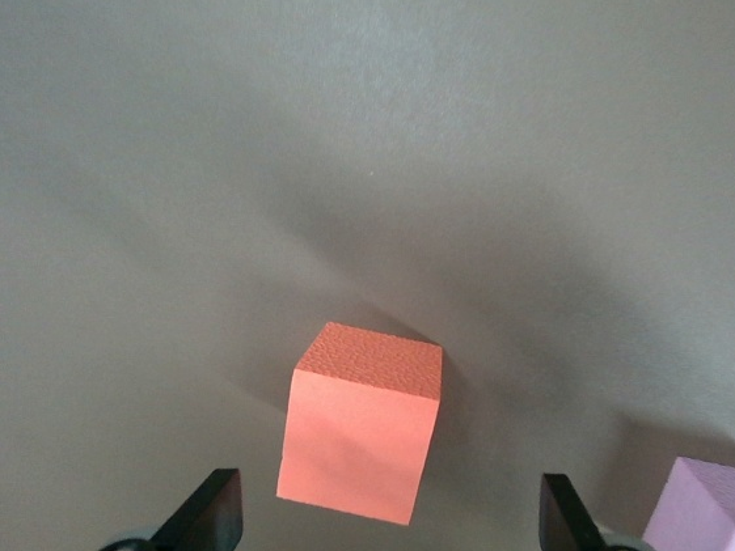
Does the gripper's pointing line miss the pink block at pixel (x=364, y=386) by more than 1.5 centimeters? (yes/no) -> yes
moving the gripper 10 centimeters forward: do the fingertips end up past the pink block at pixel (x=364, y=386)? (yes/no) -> yes
